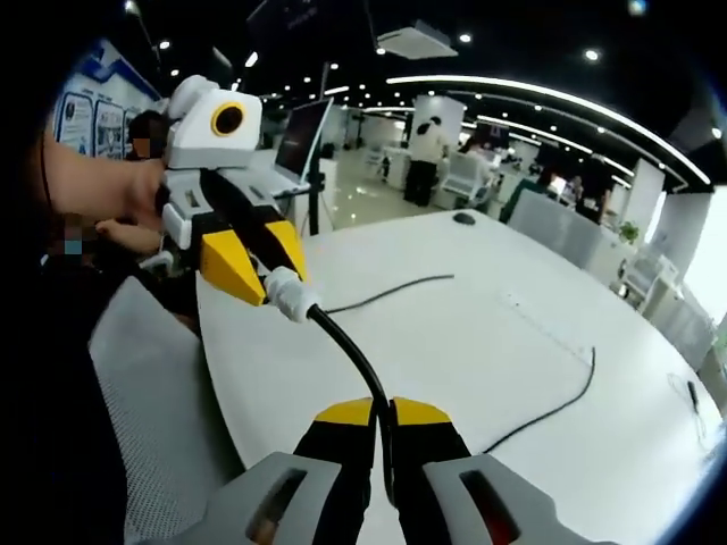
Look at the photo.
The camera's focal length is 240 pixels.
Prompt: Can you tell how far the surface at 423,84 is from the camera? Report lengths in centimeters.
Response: 428.8

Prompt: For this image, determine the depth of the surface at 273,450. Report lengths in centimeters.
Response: 21.3

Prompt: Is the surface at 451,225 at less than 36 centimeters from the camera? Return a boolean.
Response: False

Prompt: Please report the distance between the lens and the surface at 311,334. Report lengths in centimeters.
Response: 37.3

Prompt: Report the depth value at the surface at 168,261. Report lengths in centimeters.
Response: 72.8

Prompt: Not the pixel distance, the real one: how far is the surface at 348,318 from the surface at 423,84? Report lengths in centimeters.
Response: 635.7

